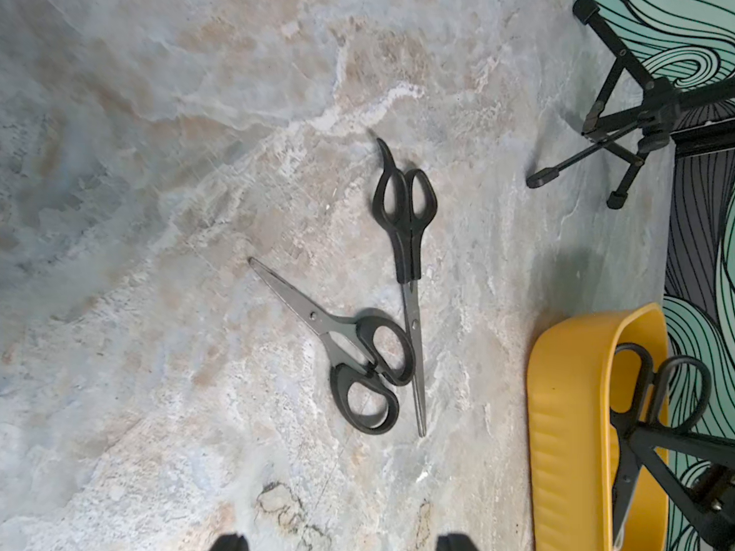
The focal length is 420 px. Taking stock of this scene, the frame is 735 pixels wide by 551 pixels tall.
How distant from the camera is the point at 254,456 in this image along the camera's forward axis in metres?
0.181

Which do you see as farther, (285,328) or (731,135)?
(731,135)

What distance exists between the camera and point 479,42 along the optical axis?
1.039 ft

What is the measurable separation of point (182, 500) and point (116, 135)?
132 mm

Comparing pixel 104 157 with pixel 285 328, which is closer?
pixel 104 157

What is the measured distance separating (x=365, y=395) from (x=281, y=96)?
14.8cm

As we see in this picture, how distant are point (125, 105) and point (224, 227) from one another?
53mm

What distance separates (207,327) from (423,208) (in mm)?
152

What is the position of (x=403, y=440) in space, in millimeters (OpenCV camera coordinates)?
(21, 95, 250)

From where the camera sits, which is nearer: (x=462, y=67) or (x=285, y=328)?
(x=285, y=328)

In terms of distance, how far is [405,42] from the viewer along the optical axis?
0.861ft

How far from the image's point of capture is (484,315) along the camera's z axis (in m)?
0.316

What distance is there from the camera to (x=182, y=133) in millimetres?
167

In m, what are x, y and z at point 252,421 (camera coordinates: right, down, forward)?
(-0.052, 0.062, 0.182)

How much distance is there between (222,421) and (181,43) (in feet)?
0.471

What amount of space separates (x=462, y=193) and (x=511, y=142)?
81mm

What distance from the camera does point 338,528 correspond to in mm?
212

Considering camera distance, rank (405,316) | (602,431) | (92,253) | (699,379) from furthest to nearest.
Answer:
(699,379), (602,431), (405,316), (92,253)

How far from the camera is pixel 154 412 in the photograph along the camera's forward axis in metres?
0.153

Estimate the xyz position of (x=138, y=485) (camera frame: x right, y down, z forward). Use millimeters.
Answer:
(-87, 75, 148)

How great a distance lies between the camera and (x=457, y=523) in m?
0.286

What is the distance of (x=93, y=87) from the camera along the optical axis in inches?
5.77

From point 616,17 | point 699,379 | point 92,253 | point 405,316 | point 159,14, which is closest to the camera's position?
point 92,253
